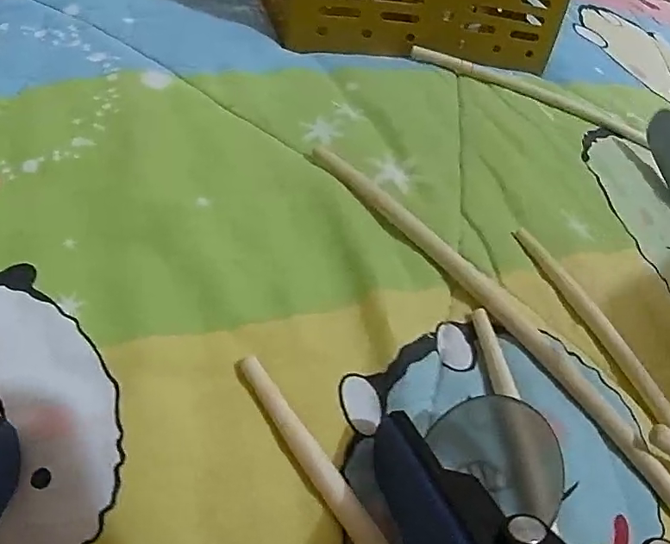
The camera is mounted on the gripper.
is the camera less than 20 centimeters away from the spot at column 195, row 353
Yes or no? yes
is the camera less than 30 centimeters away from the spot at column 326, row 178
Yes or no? yes
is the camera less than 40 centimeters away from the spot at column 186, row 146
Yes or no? yes
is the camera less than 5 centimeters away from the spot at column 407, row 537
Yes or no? no
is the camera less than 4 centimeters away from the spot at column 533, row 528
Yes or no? no
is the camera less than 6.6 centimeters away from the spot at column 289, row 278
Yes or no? no
